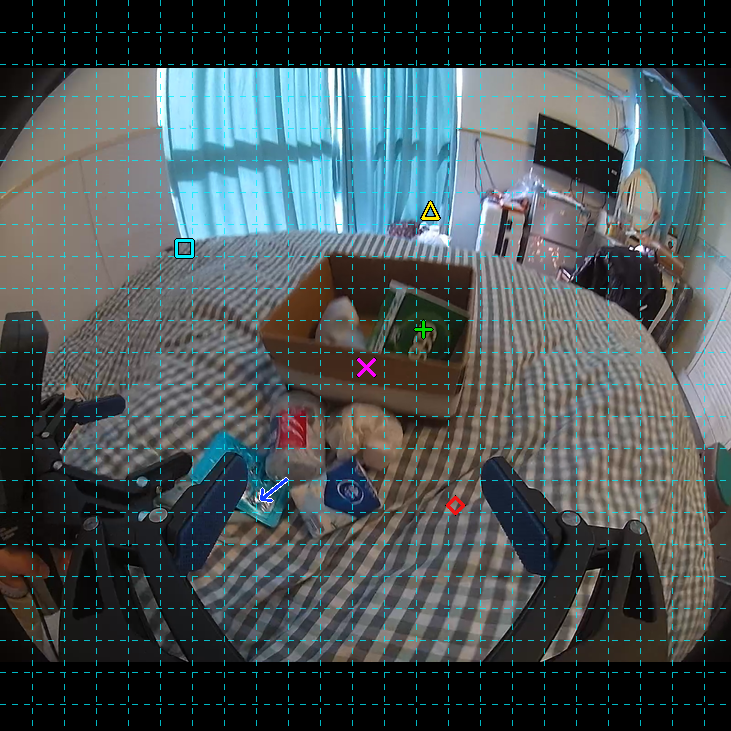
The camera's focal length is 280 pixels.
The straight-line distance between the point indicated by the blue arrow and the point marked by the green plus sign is 9.2 inches.
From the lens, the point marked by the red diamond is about 9.2 inches away.
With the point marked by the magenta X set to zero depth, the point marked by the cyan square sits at 17.9 inches.
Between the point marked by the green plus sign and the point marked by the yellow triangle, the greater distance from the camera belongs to the point marked by the yellow triangle.
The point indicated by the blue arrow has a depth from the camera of 9.7 inches.
